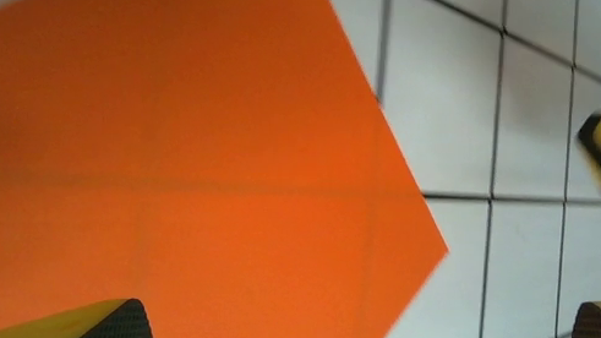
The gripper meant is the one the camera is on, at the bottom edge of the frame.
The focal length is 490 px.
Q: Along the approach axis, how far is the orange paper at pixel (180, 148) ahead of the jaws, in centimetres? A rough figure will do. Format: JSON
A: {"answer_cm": 7}
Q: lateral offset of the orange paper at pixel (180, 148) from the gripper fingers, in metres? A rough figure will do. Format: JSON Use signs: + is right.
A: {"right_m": -0.06}
